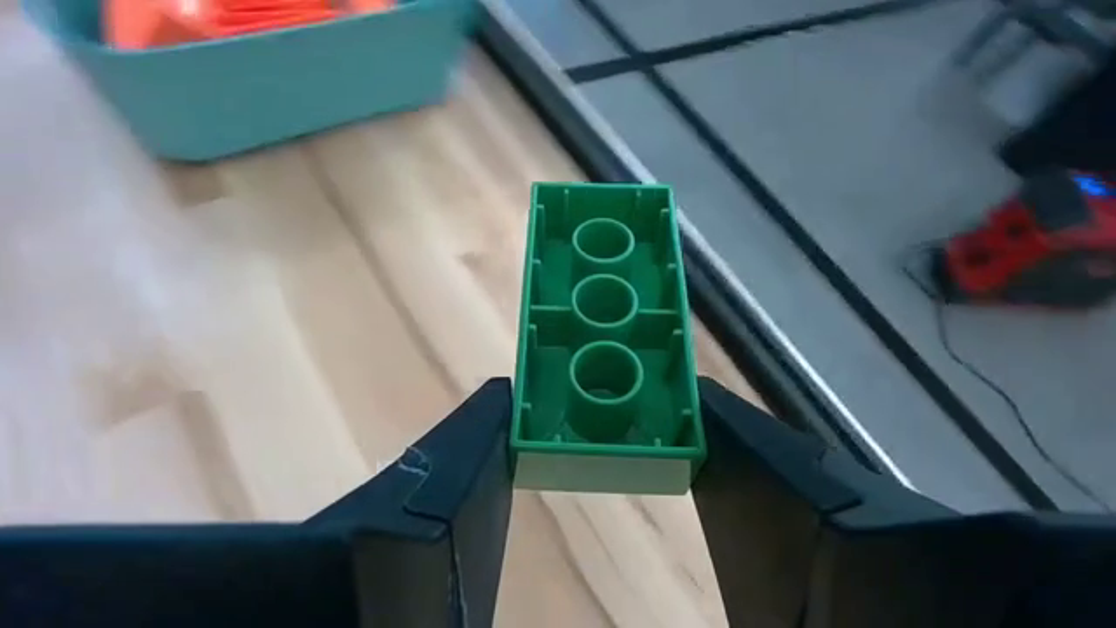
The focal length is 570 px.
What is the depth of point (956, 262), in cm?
152.0
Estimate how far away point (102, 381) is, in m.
0.233
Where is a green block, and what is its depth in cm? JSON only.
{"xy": [605, 421], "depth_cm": 9.7}
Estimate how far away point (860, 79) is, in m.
2.102
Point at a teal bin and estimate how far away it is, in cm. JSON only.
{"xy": [215, 98], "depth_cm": 25.8}
